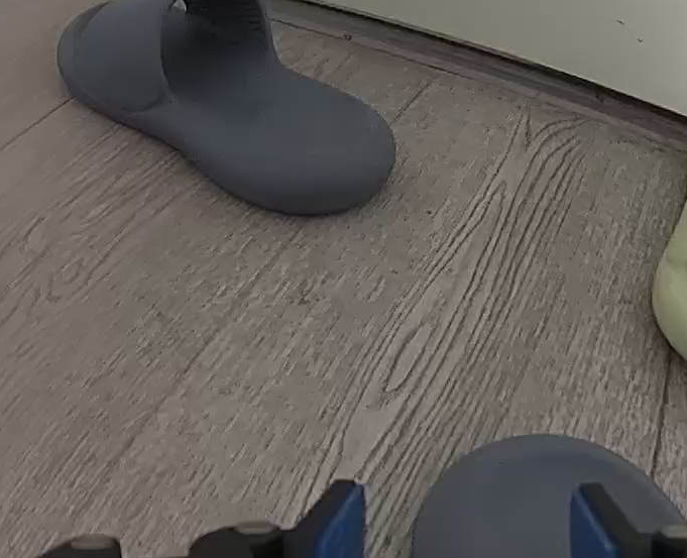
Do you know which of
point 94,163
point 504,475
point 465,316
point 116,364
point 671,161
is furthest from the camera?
point 671,161

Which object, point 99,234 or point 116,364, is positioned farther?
point 99,234

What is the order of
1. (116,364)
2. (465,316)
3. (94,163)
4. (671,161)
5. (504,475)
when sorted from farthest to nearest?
(671,161) → (94,163) → (465,316) → (116,364) → (504,475)

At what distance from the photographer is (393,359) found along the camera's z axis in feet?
1.067

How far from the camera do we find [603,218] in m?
0.419

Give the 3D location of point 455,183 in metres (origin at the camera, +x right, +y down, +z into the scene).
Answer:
(0.064, -0.056, 0.430)

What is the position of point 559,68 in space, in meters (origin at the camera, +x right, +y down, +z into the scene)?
(0.156, -0.158, 0.524)

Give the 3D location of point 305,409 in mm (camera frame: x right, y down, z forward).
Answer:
(-16, 52, 301)

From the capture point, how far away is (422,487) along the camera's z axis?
27.7cm

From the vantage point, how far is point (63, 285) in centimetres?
34.0

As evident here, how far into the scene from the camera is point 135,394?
298mm

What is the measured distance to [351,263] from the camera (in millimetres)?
369

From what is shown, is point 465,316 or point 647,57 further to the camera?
point 647,57

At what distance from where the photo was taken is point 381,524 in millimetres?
264

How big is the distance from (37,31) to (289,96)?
24.9 centimetres

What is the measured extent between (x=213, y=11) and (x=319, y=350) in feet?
0.855

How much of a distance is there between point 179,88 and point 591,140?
0.900 ft

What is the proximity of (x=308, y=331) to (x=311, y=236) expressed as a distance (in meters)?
0.067

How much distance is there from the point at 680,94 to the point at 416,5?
209mm

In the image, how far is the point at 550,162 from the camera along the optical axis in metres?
0.459

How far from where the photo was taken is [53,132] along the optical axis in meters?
0.432

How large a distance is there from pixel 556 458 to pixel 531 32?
0.365 metres
